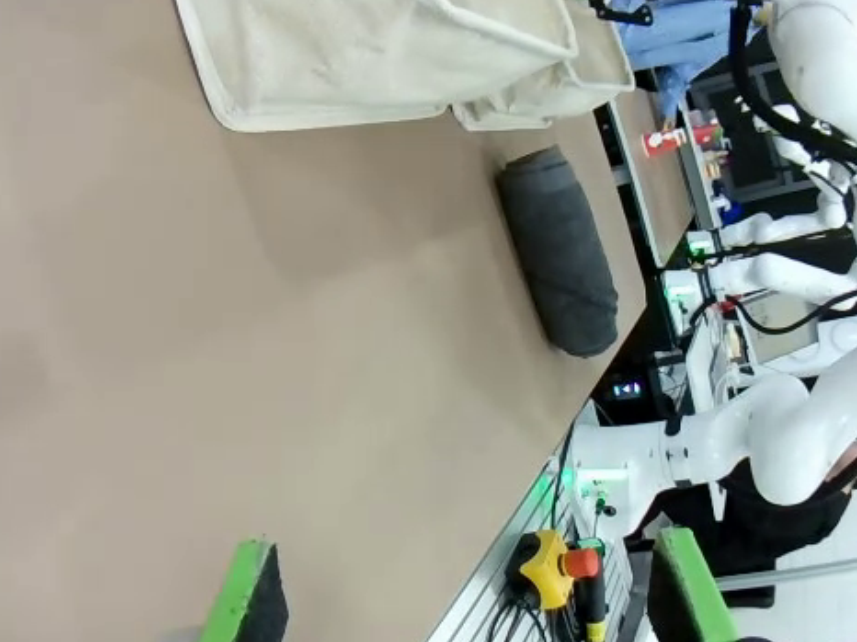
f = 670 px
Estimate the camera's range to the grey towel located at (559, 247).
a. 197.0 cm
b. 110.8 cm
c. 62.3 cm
c
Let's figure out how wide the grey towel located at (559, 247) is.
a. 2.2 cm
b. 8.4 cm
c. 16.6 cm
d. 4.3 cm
b
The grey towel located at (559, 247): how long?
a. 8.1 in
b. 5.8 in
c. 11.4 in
a
